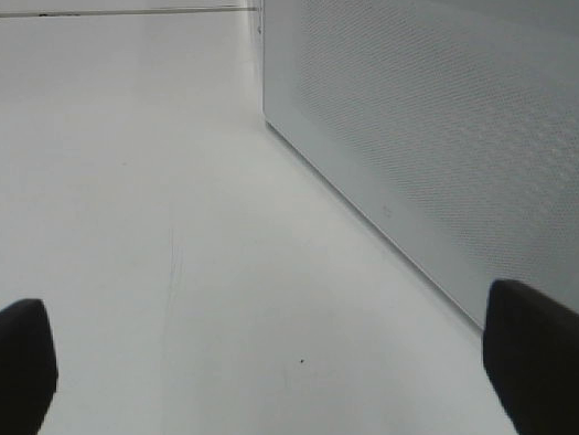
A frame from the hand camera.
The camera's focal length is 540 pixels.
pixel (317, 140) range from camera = 48 centimeters
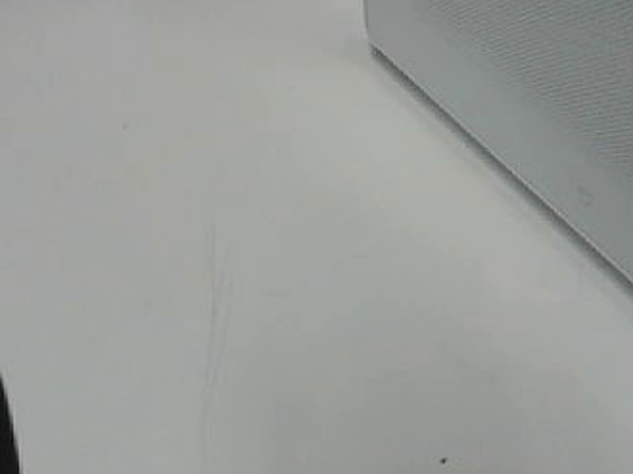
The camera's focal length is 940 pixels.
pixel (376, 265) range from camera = 45 centimeters
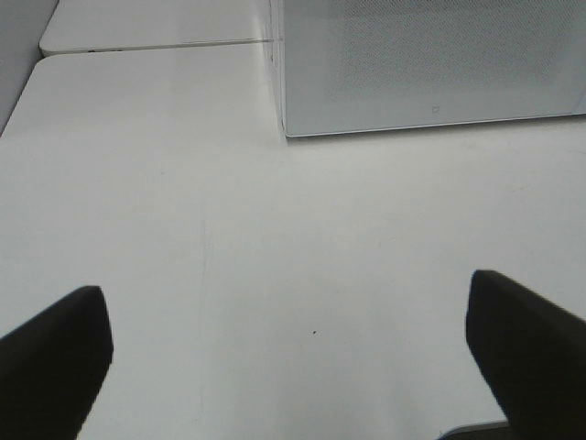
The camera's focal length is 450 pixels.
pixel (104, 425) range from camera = 34 centimeters
